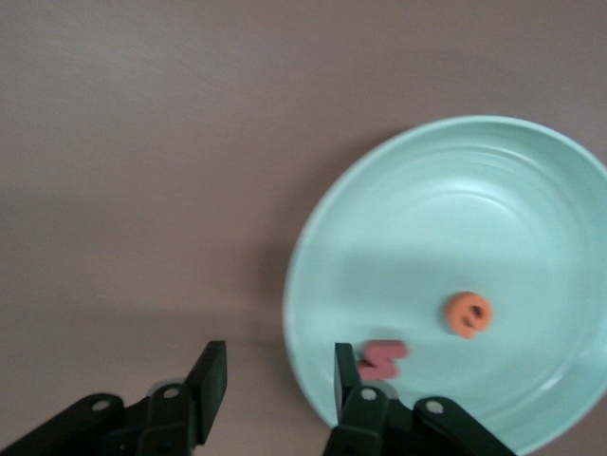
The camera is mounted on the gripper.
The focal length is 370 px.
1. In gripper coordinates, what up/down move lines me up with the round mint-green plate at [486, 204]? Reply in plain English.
You'd move 68mm up.
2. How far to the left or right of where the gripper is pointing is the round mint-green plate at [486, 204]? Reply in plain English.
114mm to the right or so.
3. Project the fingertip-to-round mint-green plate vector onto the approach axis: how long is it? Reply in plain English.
About 51mm.
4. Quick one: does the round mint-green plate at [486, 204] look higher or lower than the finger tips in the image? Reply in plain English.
The round mint-green plate at [486, 204] is higher in the image.
